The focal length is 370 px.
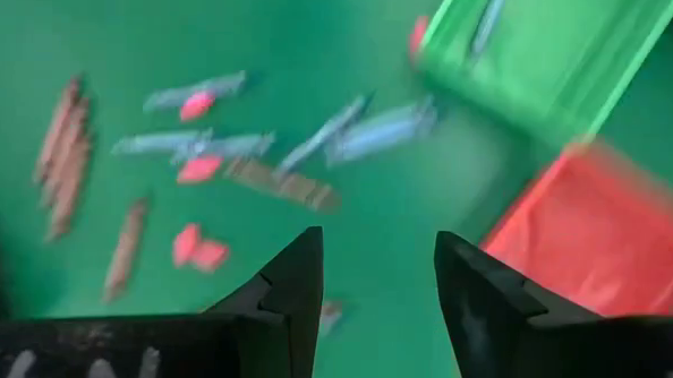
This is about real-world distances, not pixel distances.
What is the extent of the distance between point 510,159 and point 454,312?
208 mm

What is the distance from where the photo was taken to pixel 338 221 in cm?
28.2

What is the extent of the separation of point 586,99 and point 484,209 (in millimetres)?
99

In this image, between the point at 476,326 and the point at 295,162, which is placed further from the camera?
the point at 295,162

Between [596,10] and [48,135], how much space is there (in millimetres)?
435

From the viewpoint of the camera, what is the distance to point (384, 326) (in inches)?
10.99

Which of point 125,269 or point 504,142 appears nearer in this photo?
point 504,142

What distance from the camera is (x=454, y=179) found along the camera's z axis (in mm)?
269

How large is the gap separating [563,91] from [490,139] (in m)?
0.060

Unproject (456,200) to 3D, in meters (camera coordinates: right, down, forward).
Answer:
(0.089, 0.009, 0.269)

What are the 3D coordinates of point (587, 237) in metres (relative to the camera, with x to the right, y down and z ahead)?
(0.178, 0.034, 0.253)

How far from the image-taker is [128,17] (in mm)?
299

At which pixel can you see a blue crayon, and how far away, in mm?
(491, 13), 245 mm

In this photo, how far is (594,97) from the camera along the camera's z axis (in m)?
0.225

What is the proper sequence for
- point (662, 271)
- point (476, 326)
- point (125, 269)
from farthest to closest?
point (125, 269) > point (662, 271) > point (476, 326)

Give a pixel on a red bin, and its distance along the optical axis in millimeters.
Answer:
[603, 240], 251 millimeters

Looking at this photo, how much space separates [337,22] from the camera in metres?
0.276

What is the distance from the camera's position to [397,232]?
0.276m

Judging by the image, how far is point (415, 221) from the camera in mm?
274
